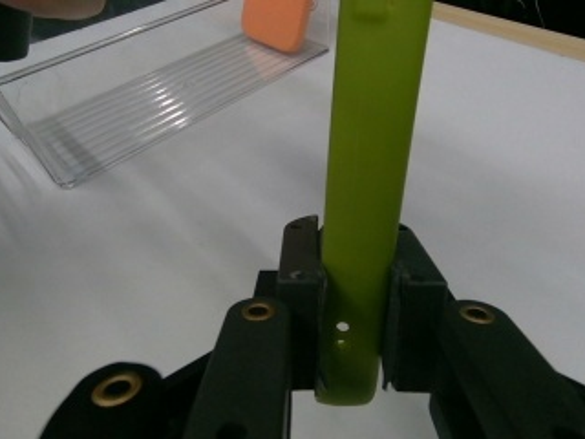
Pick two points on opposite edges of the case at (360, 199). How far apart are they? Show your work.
Physical span: about 1.4 cm
Endpoints: (326, 194), (400, 205)
Span in the image = sqrt((400 - 326)^2 + (205 - 194)^2) = 75 px
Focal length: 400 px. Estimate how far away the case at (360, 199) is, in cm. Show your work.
Depth = focal length * physical span / span in the image = 400 * 1.4 / 75 = 7.5 cm
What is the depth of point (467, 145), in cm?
25.6
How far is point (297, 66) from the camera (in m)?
0.34
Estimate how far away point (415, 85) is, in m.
0.07
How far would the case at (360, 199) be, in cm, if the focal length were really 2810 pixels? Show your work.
Depth = focal length * physical span / span in the image = 2810 * 1.4 / 75 = 52.5 cm
